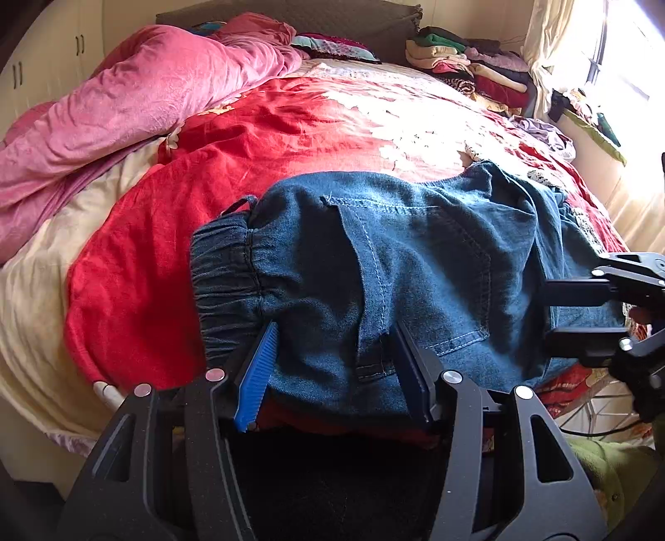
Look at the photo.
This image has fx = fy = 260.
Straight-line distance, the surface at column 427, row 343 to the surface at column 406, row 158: 22 cm.
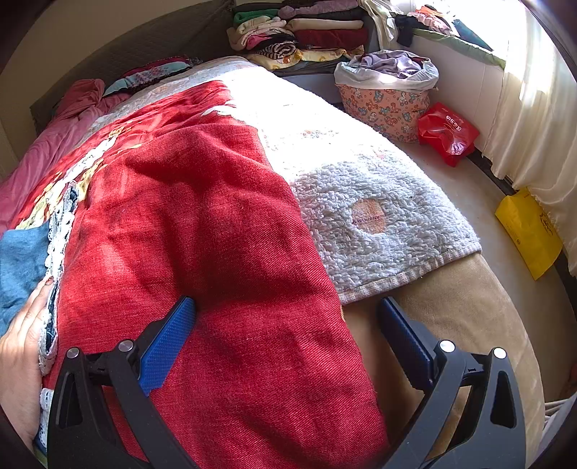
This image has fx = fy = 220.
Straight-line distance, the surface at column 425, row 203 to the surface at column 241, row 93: 34 cm.
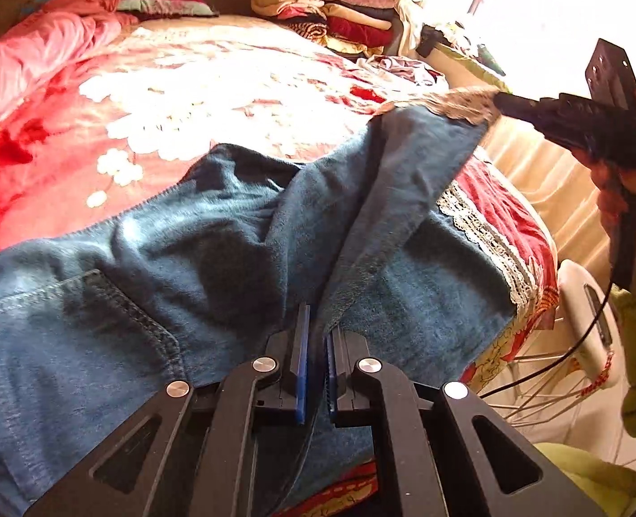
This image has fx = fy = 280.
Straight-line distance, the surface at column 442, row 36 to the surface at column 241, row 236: 216 cm.
